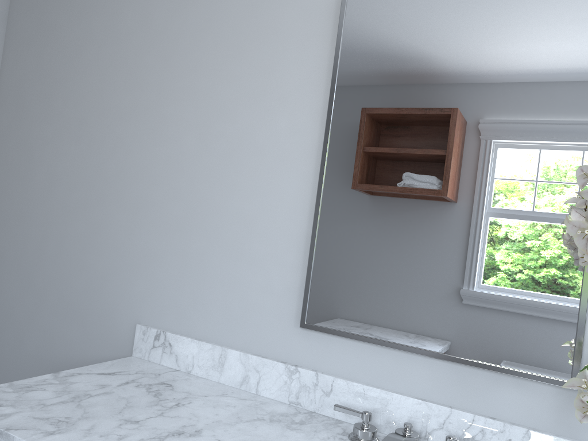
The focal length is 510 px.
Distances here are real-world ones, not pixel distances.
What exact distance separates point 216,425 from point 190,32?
126cm

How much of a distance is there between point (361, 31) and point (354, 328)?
82 cm

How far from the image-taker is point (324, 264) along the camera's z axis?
1.43 meters

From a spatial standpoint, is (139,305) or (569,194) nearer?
(569,194)

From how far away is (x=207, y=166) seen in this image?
167 cm

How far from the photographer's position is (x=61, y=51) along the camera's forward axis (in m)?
2.05

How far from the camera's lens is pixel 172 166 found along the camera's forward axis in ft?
5.71

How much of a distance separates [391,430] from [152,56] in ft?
4.77

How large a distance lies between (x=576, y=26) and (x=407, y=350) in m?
0.87

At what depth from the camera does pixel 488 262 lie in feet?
4.03

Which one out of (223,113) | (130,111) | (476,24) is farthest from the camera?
(130,111)

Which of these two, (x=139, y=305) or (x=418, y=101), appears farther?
(x=139, y=305)

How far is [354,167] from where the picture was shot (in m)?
1.41

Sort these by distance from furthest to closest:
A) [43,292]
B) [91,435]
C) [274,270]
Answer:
[43,292] > [274,270] > [91,435]

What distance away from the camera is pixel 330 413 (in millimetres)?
1390

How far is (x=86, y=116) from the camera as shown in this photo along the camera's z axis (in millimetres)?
1955

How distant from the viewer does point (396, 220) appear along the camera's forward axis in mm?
1342

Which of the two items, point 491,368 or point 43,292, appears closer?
point 491,368

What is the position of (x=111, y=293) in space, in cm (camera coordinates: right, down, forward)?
(-65, 26, 182)

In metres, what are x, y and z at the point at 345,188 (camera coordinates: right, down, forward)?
(0.14, -0.09, 1.42)

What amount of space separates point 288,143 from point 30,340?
1327 millimetres

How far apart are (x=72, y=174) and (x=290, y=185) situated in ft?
3.13

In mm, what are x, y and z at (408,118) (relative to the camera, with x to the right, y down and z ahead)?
(303, -270, 1348)
